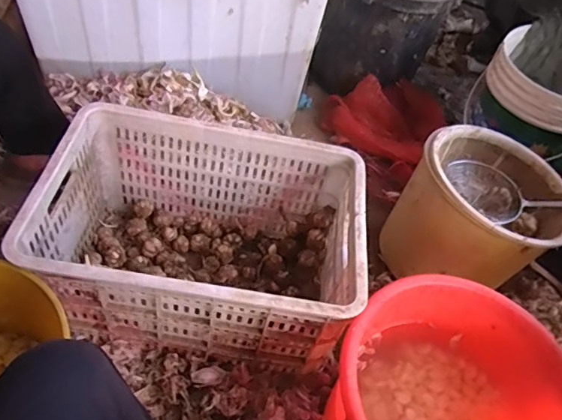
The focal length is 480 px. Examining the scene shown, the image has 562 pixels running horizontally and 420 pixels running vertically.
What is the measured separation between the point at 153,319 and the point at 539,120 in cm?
92.4

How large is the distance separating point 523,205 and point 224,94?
0.716m

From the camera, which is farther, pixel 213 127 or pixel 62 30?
pixel 62 30

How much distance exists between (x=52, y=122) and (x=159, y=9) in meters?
0.326

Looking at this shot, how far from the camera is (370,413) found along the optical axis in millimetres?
796

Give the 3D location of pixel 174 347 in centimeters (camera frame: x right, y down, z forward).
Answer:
(-19.0, 24.6, 84.5)

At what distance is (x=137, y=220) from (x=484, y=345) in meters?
0.726

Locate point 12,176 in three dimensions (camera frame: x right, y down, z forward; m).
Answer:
(-0.591, -0.073, 1.041)

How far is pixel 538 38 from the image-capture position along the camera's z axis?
4.031 feet

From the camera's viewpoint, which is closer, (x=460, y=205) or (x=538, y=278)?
(x=460, y=205)

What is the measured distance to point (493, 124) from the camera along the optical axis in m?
1.197

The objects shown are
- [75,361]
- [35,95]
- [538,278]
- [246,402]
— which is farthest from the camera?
[538,278]

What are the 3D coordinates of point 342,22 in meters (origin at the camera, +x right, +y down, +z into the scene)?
(0.168, -0.509, 1.315)

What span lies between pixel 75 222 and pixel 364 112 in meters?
0.826

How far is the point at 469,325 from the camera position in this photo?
0.801m

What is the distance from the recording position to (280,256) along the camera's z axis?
3.343ft

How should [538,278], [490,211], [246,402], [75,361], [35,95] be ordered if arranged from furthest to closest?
[538,278] → [490,211] → [35,95] → [246,402] → [75,361]

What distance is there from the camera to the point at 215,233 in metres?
1.047

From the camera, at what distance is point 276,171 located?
3.111ft

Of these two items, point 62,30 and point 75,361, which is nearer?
point 75,361

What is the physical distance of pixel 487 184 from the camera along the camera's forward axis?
1050mm

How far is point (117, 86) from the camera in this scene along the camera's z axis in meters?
1.098

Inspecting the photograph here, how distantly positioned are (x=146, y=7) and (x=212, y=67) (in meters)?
0.204
